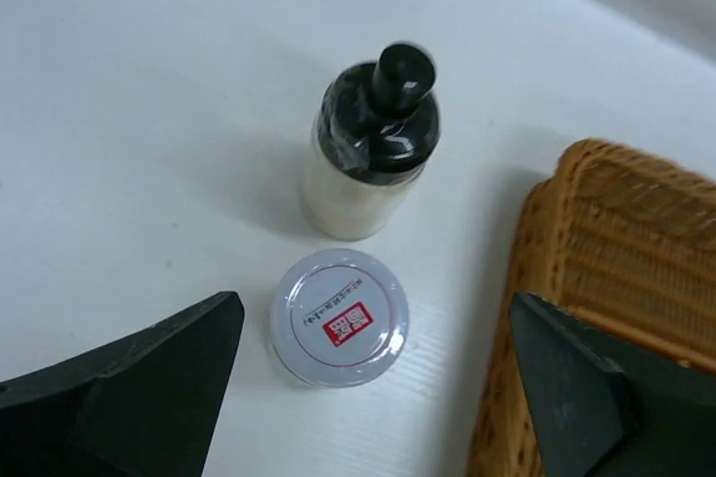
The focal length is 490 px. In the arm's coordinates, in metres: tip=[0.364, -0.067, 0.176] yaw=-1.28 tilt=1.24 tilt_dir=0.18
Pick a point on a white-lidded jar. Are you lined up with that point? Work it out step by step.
White-lidded jar: at (339, 319)
Going straight down, the gripper lands at: (332, 338)
Error right in the picture ~ 0.003 m
Error up in the picture ~ 0.009 m
Picture right, in the arm's axes = (cos(yaw), sin(yaw)) = (cos(-1.28), sin(-1.28)) = (0.287, -0.958)
Picture up, in the arm's axes = (-sin(yaw), cos(yaw)) = (0.958, 0.287)
Move = error right * picture right + error up * picture up = 0.003 * (0.287, -0.958) + 0.009 * (0.958, 0.287) = (0.009, 0.000) m
Goal = tip + move = (0.364, -0.067) + (0.009, 0.000) = (0.373, -0.067) m
Length of the move = sqrt(0.009**2 + 0.000**2) = 0.009 m
Lined up (within 0.02 m)? 0.009 < 0.02, so yes
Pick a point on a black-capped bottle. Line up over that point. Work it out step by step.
Black-capped bottle: at (375, 131)
Going straight down, the gripper lands at: (332, 338)
Error right in the picture ~ 0.011 m
Error up in the picture ~ 0.091 m
Picture right, in the arm's axes = (cos(yaw), sin(yaw)) = (cos(-1.28), sin(-1.28)) = (0.287, -0.958)
Picture up, in the arm's axes = (-sin(yaw), cos(yaw)) = (0.958, 0.287)
Move = error right * picture right + error up * picture up = 0.011 * (0.287, -0.958) + 0.091 * (0.958, 0.287) = (0.090, 0.016) m
Goal = tip + move = (0.364, -0.067) + (0.090, 0.016) = (0.454, -0.051) m
Length of the move = sqrt(0.090**2 + 0.016**2) = 0.091 m
Already lined up (within 0.02 m)? 0.091 >= 0.02, so no
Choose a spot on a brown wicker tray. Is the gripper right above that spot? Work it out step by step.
Brown wicker tray: at (673, 257)
Going straight down, the gripper lands at: (332, 338)
Error right in the picture ~ 0.281 m
Error up in the picture ~ 0.087 m
Picture right, in the arm's axes = (cos(yaw), sin(yaw)) = (cos(-1.28), sin(-1.28)) = (0.287, -0.958)
Picture up, in the arm's axes = (-sin(yaw), cos(yaw)) = (0.958, 0.287)
Move = error right * picture right + error up * picture up = 0.281 * (0.287, -0.958) + 0.087 * (0.958, 0.287) = (0.164, -0.244) m
Goal = tip + move = (0.364, -0.067) + (0.164, -0.244) = (0.528, -0.311) m
Length of the move = sqrt(0.164**2 + (-0.244)**2) = 0.294 m
Lined up (within 0.02 m)? 0.294 >= 0.02, so no
